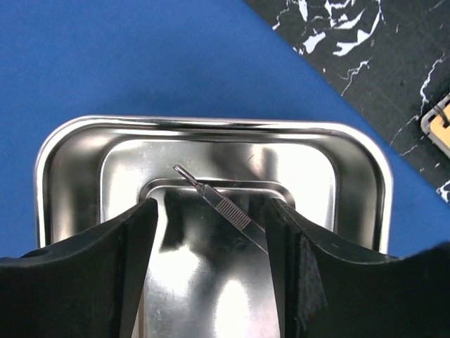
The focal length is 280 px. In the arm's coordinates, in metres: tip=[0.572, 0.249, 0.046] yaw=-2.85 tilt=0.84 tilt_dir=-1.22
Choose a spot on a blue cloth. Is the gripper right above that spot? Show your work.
Blue cloth: pixel (199, 58)
Spot straight below the gripper: (212, 199)
Error right in the picture ≈ -0.008 m
Error up in the picture ≈ 0.081 m
Picture right, in the arm's axes = (cos(yaw), sin(yaw)) = (cos(-2.85), sin(-2.85)) = (-0.958, -0.287)
Picture up, in the arm's axes = (-sin(yaw), cos(yaw)) = (0.287, -0.958)
Move = error right × picture right + error up × picture up = -0.008 × (-0.958, -0.287) + 0.081 × (0.287, -0.958) = (0.031, -0.075) m
Goal = tip + move = (0.572, 0.249) + (0.031, -0.075) = (0.603, 0.174) m
Distance to move = √(0.031² + (-0.075)²) = 0.081 m
Lined up (within 0.02 m)? 0.081 ≥ 0.02, so no
